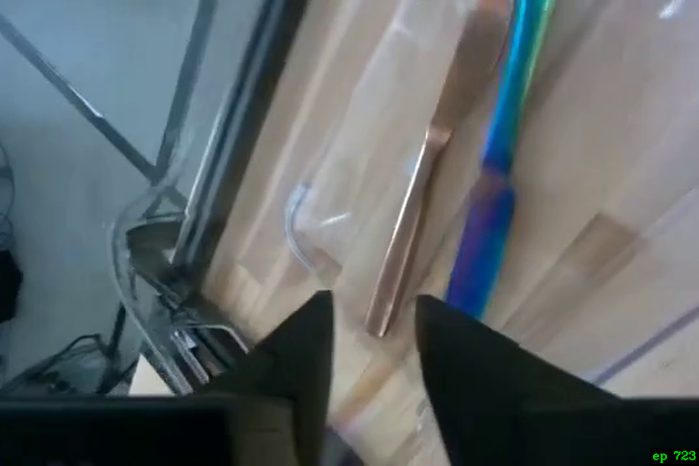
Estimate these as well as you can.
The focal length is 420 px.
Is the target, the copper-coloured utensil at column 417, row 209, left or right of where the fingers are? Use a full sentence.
With the gripper as reference, the copper-coloured utensil at column 417, row 209 sits to the right.
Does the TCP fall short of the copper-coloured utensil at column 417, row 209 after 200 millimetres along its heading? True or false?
false
